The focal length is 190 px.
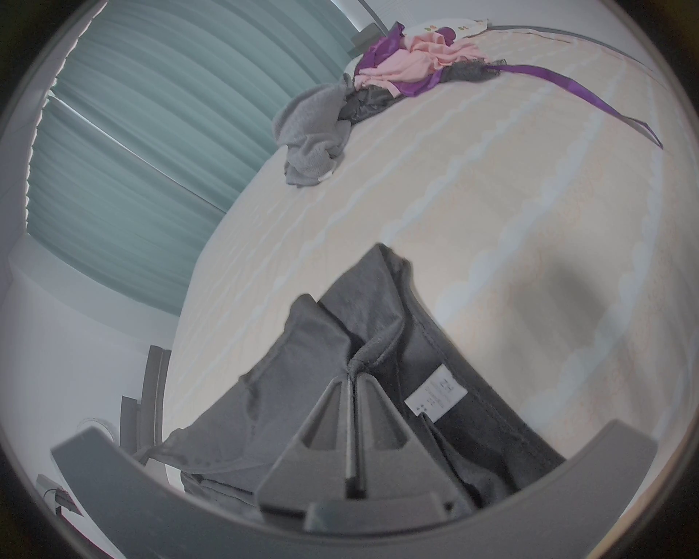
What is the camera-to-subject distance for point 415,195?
0.504 feet

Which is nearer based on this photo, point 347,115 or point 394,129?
point 394,129

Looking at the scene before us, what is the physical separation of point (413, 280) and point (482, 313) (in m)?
0.050

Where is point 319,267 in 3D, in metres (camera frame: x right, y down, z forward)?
(-0.031, -0.013, 0.193)

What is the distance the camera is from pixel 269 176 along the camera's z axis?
2.005ft

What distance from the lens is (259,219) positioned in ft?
1.362

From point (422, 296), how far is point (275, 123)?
0.410 m

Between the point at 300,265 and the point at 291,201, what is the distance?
17.8cm

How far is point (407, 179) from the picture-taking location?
168mm

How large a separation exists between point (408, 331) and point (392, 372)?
26 millimetres

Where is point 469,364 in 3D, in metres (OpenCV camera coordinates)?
(0.063, 0.044, 0.084)

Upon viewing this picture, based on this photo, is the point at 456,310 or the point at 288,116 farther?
the point at 288,116

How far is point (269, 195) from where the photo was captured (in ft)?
1.502

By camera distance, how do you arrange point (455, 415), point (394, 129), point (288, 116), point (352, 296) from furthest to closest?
1. point (288, 116)
2. point (394, 129)
3. point (352, 296)
4. point (455, 415)

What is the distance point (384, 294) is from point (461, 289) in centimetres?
4.8

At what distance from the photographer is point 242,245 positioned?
41.6cm

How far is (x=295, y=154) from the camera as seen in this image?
10.13 inches

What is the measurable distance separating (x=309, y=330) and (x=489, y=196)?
16.9cm

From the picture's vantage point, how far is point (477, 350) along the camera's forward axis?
0.085 meters

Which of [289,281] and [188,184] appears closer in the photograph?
[289,281]

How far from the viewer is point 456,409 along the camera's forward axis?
0.076 metres

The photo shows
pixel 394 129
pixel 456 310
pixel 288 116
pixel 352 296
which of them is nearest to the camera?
pixel 456 310

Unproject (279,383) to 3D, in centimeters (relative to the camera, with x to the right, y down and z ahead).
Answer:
(-6.1, 9.1, 14.7)
